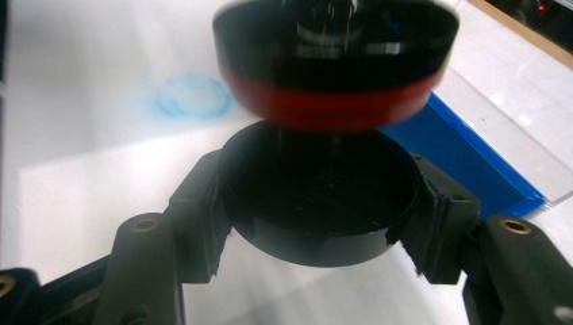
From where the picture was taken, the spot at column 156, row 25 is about 0.242 m away.
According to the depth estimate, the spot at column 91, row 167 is 0.155 m from the camera.
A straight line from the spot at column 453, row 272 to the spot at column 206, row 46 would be 0.228 m long.
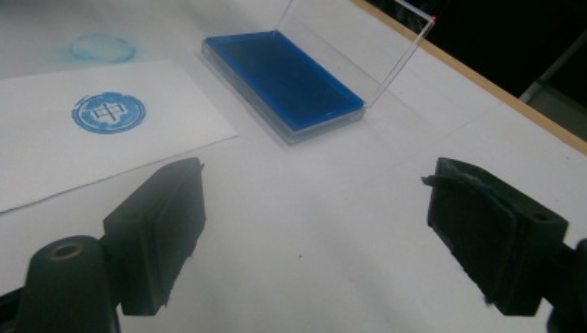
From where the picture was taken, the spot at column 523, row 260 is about 0.067 m away.
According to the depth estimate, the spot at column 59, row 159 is 0.180 m from the camera.
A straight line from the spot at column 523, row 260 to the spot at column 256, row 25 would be 0.362 m long.
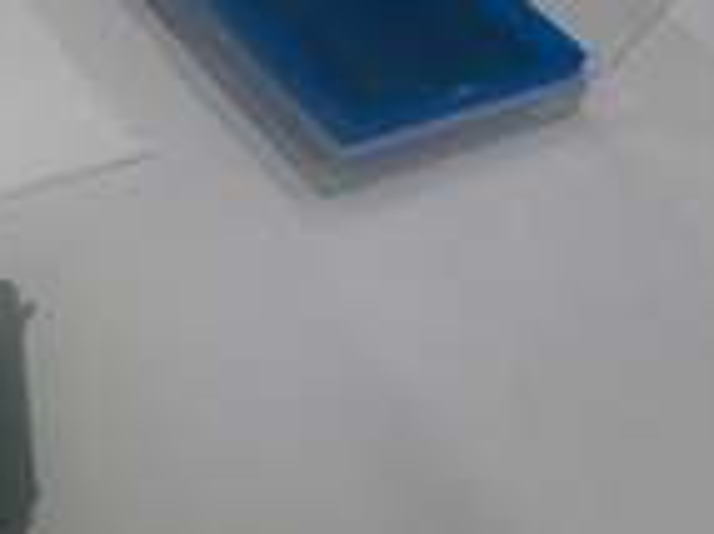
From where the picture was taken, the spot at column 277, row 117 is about 0.238 m away.
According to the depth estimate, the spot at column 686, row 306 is 0.248 m from the camera.
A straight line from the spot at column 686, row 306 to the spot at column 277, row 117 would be 0.101 m long.
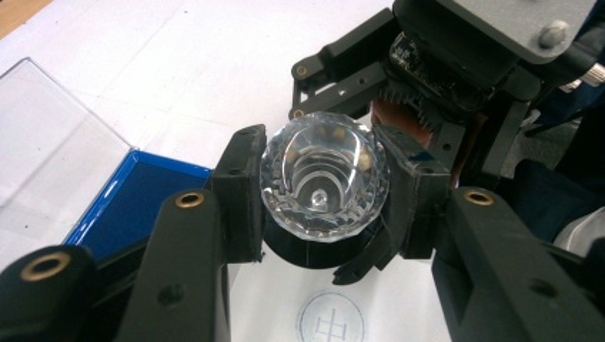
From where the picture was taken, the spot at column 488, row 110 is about 0.139 m away.
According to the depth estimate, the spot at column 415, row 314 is 0.194 m from the camera.
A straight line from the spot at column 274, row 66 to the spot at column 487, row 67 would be 0.242 m long.
